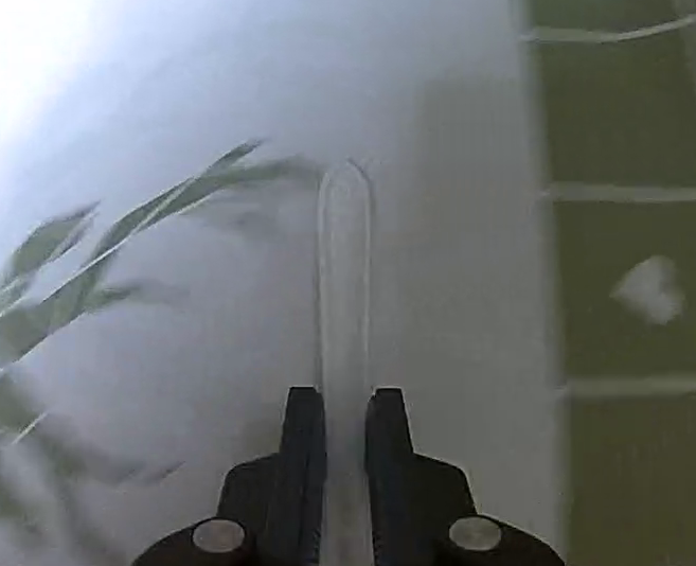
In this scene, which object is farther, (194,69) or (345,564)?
(194,69)

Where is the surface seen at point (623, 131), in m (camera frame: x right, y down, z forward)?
(0.069, -0.037, 0.151)

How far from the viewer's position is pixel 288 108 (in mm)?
156

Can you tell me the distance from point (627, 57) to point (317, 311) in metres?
0.105

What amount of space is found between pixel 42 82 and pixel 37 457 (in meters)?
0.100

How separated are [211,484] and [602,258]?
0.099m

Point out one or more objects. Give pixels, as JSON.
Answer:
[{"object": "clear plastic spoon", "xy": [343, 285]}]

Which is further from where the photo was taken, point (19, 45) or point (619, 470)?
point (19, 45)

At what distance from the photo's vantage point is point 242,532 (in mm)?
80

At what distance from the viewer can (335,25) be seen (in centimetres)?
16.4

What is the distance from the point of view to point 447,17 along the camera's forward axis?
0.165m

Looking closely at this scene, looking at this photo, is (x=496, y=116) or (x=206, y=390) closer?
(x=206, y=390)

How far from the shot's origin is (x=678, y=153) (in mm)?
146

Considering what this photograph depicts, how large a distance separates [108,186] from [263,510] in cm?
9.4

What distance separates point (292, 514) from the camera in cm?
8.7

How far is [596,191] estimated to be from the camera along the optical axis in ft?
0.481

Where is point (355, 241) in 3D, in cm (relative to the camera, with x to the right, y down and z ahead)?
(0.2, -0.9, 14.4)

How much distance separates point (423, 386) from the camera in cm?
13.3
